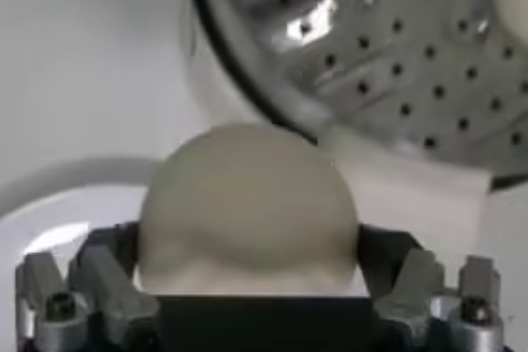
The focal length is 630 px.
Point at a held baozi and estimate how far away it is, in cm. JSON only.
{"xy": [247, 211], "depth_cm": 21.9}
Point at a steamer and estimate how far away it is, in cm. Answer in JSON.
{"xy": [364, 43], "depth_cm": 37.5}
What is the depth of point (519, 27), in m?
0.374
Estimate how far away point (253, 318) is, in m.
0.158
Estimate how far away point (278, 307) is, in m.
0.162
